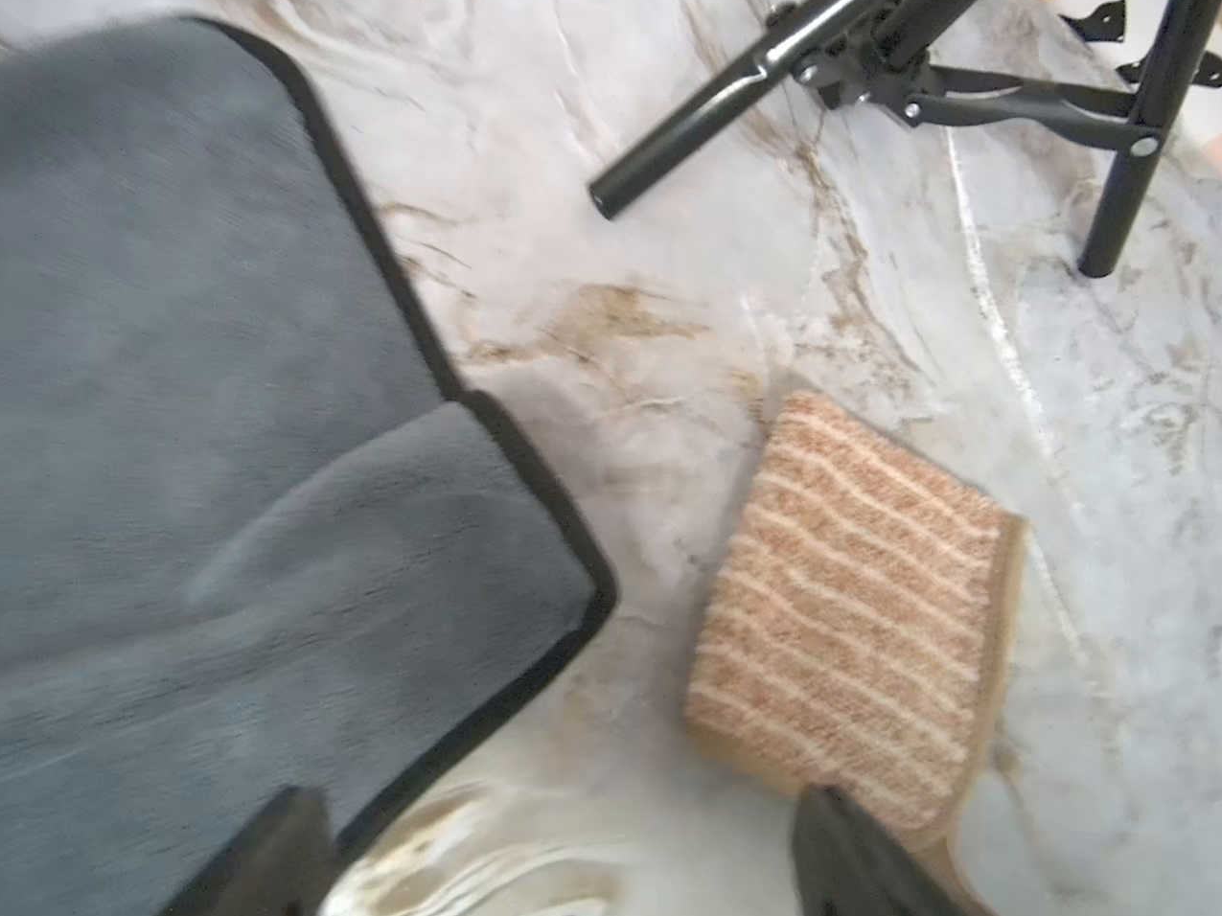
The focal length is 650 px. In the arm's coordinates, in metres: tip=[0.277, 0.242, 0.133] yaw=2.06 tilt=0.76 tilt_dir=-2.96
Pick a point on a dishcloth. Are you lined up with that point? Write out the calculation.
Dishcloth: at (6, 425)
Spot straight below the gripper: (465, 717)
Error right in the picture ≈ -0.135 m
Error up in the picture ≈ 0.075 m
Picture right, in the arm's axes = (cos(yaw), sin(yaw)) = (cos(2.06), sin(2.06)) = (-0.470, 0.883)
Picture up, in the arm's axes = (-sin(yaw), cos(yaw)) = (-0.883, -0.470)
Move = error right × picture right + error up × picture up = -0.135 × (-0.470, 0.883) + 0.075 × (-0.883, -0.470) = (-0.003, -0.154) m
New position = tip + move = (0.277, 0.242) + (-0.003, -0.154) = (0.274, 0.088) m
Length of the move = √((-0.003)² + (-0.154)²) = 0.154 m
Lined up (within 0.02 m)? 0.154 ≥ 0.02, so no
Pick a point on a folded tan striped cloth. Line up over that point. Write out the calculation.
Folded tan striped cloth: at (845, 595)
Spot straight below the gripper: (465, 717)
Error right in the picture ≈ 0.135 m
Error up in the picture ≈ 0.038 m
Picture right, in the arm's axes = (cos(yaw), sin(yaw)) = (cos(2.06), sin(2.06)) = (-0.470, 0.883)
Picture up, in the arm's axes = (-sin(yaw), cos(yaw)) = (-0.883, -0.470)
Move = error right × picture right + error up × picture up = 0.135 × (-0.470, 0.883) + 0.038 × (-0.883, -0.470) = (-0.097, 0.101) m
New position = tip + move = (0.277, 0.242) + (-0.097, 0.101) = (0.180, 0.343) m
Length of the move = √((-0.097)² + 0.101²) = 0.140 m
Already lined up (within 0.02 m)? 0.140 ≥ 0.02, so no
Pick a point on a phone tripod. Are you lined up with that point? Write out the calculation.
Phone tripod: at (953, 82)
Spot straight below the gripper: (465, 717)
Error right in the picture ≈ 0.205 m
Error up in the picture ≈ 0.252 m
Picture right, in the arm's axes = (cos(yaw), sin(yaw)) = (cos(2.06), sin(2.06)) = (-0.470, 0.883)
Picture up, in the arm's axes = (-sin(yaw), cos(yaw)) = (-0.883, -0.470)
Move = error right × picture right + error up × picture up = 0.205 × (-0.470, 0.883) + 0.252 × (-0.883, -0.470) = (-0.319, 0.063) m
New position = tip + move = (0.277, 0.242) + (-0.319, 0.063) = (-0.042, 0.305) m
Length of the move = √((-0.319)² + 0.063²) = 0.325 m
Lined up (within 0.02 m)? 0.325 ≥ 0.02, so no
